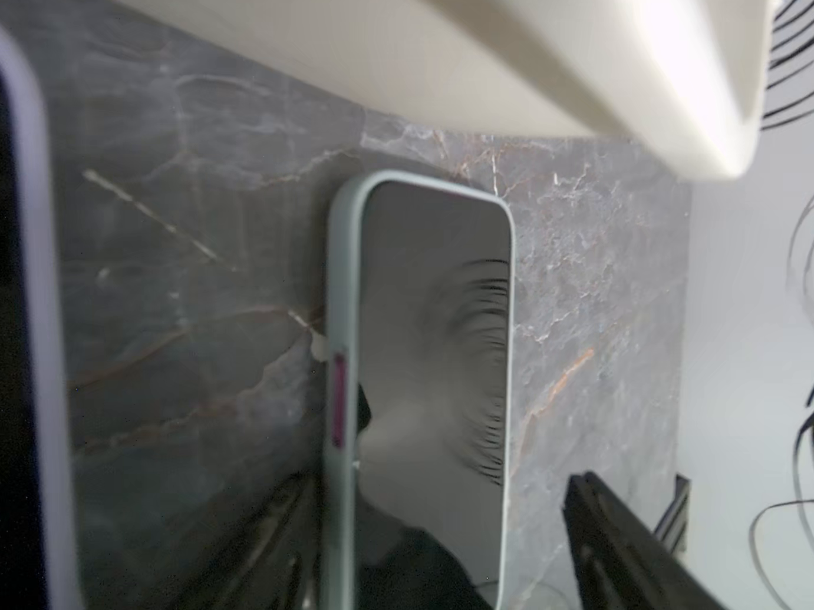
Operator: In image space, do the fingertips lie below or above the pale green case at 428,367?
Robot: below
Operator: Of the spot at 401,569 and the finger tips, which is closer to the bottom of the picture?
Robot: the spot at 401,569
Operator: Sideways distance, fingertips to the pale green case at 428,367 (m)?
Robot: 0.003 meters left
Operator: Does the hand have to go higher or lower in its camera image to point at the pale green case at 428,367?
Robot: up
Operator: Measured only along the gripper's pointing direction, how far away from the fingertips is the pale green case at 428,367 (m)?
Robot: 0.028 meters
